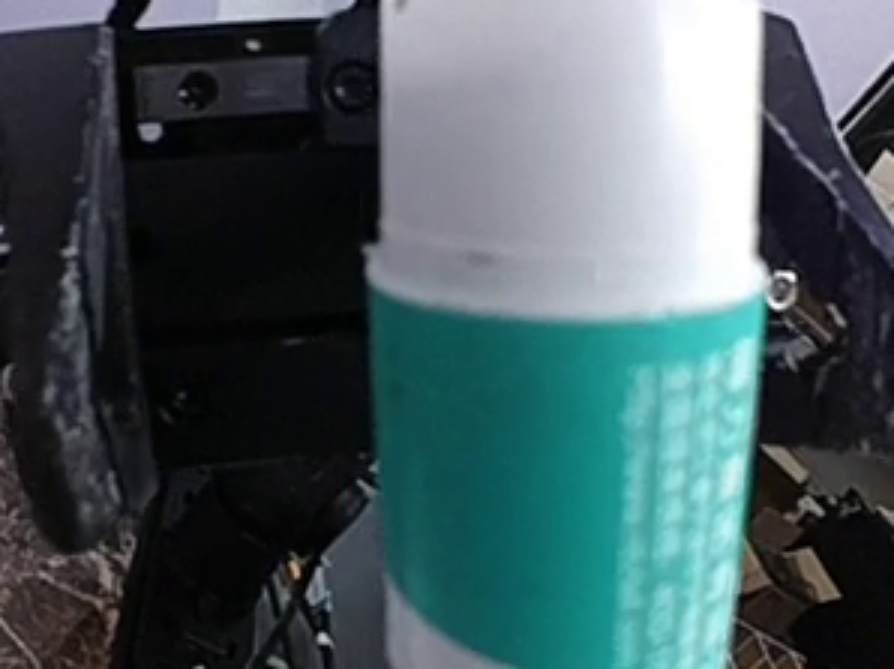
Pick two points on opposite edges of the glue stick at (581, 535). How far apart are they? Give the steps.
True size ≈ 2.1 cm
Opposite edges: (385, 535), (742, 535)
Size in the image = 742 - 385 = 357 px
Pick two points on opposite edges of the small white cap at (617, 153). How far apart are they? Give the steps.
True size ≈ 1.9 cm
Opposite edges: (382, 153), (757, 153)
Size in the image = 757 - 382 = 375 px
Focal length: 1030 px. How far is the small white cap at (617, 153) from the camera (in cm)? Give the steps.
Depth = focal length · true size / size in the image = 1030 · 1.9 / 375 = 5.2 cm
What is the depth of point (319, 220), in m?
0.159
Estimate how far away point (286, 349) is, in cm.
15.6
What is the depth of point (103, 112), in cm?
11.1
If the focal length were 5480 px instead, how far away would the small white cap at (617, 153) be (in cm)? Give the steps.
Depth = focal length · true size / size in the image = 5480 · 1.9 / 375 = 27.8 cm
